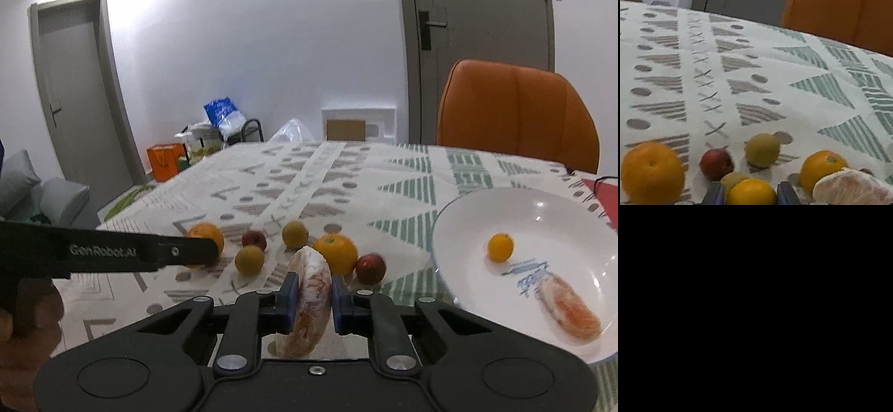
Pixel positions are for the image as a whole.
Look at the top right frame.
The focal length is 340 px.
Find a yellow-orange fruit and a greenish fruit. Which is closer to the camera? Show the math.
Yellow-orange fruit: pixel (750, 202), depth ≈ 13.0 cm
Greenish fruit: pixel (763, 150), depth ≈ 25.7 cm
Compare the depths: 13.0 < 25.7
Closer: yellow-orange fruit
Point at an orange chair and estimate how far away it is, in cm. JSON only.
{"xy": [861, 0], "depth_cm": 79.9}
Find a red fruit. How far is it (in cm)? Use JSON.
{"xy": [716, 164], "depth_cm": 23.3}
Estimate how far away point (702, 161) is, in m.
0.236
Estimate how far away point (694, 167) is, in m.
0.248
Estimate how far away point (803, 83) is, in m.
0.391
